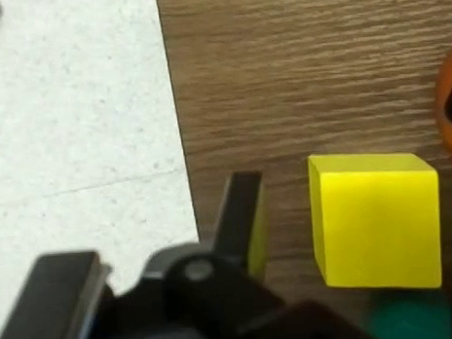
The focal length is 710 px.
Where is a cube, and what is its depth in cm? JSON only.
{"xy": [374, 190], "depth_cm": 23.3}
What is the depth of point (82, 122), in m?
1.039
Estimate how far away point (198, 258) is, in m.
0.116
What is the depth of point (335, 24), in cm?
25.3
